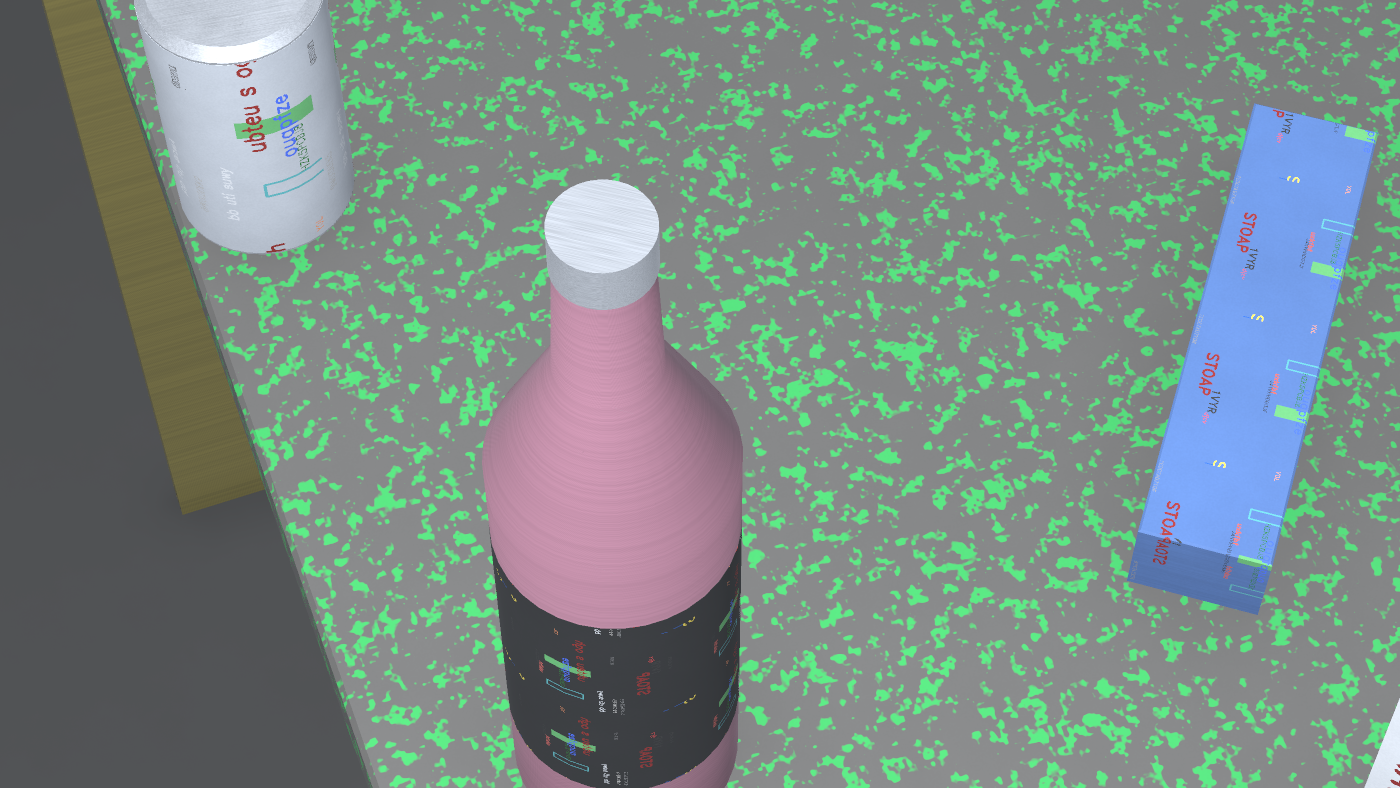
(1) Of pixel (741,421) and the bottle at (616,524), which lies nearer to the camera?
A. pixel (741,421)
B. the bottle at (616,524)
Solution: B. the bottle at (616,524)
(2) Estimate the camera's range to the can at (251,117).
A. 53 cm
B. 113 cm
C. 25 cm
D. 12 cm
Solution: B. 113 cm
(3) Need depth of pixel (91,75) from the camera.
A. 35 cm
B. 171 cm
C. 78 cm
Solution: B. 171 cm
(4) depth from camera for the box at (1253,361)
A. 114 cm
B. 258 cm
C. 172 cm
D. 76 cm
Solution: A. 114 cm
(5) Where along the depth axis is pixel (720,374), counting from the camera?
A. 118 cm
B. 202 cm
Solution: A. 118 cm
(6) distance camera pixel (1288,345)
A. 114 cm
B. 170 cm
Solution: A. 114 cm
